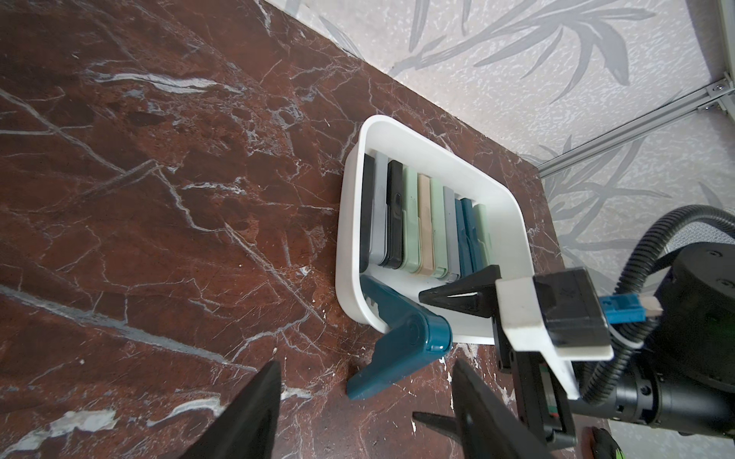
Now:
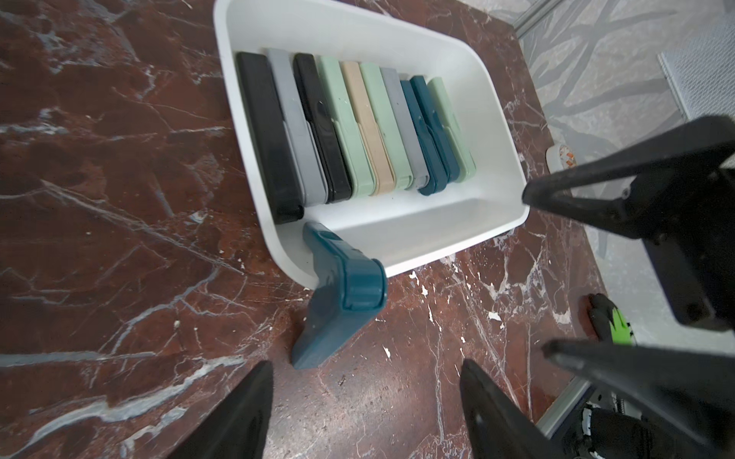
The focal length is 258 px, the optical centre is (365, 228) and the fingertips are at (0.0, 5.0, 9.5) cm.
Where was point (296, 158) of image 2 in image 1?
[372, 226]
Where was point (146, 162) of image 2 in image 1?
[283, 224]
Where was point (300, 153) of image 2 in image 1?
[376, 223]
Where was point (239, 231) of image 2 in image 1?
[327, 288]
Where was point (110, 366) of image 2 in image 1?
[228, 371]
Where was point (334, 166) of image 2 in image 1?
[395, 241]
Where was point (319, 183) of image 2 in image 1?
[381, 248]
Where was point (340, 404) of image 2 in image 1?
out of view
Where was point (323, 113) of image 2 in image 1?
[398, 202]
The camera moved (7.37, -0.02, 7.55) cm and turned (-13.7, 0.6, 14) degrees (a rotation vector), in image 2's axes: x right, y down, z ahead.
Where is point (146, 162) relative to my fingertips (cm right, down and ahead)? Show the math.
Same point in image 1: (283, 224)
Lens distortion: small
Corrected for the turn = (283, 224) rotated by (13.7, -0.6, -14) degrees = (272, 183)
Shift in x = 272 - 146 = 126 px
Pixels from centre = 272 - 365 = -93 px
Depth = (focal length * move right - pixels from centre * move ahead) / shift = (258 * 7.37 - (-93) * 7.55) / 126 = (1901.46 - (-702.15)) / 126 = 2603.61 / 126 = 20.7 cm
Right of the camera: about -17.7 cm
Down from the camera: about -4.9 cm
Offset = (right, down, depth) - fingertips = (-17.7, -4.9, 20.7) - (0.0, 5.0, 9.5) = (-17.7, -9.9, 11.2) cm
Between the fingers? no
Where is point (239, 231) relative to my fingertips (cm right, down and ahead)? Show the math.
Same point in image 1: (327, 288)
Lens distortion: small
Corrected for the turn = (327, 288) rotated by (13.7, -0.6, -14) degrees = (333, 233)
Shift in x = 333 - 239 = 94 px
Pixels from centre = 333 - 365 = -32 px
Depth = (focal length * move right - pixels from centre * move ahead) / shift = (258 * 7.37 - (-32) * 7.55) / 94 = (1901.46 - (-241.6)) / 94 = 2143.06 / 94 = 22.8 cm
Right of the camera = (x - centre x) * depth / focal length = (239 - 365) * 22.8 / 258 = -11.1 cm
Down from the camera = (y - centre y) * depth / focal length = (231 - 228) * 22.8 / 258 = 0.3 cm
Offset = (right, down, depth) - fingertips = (-11.1, 0.3, 22.8) - (0.0, 5.0, 9.5) = (-11.1, -4.7, 13.3) cm
Between the fingers? no
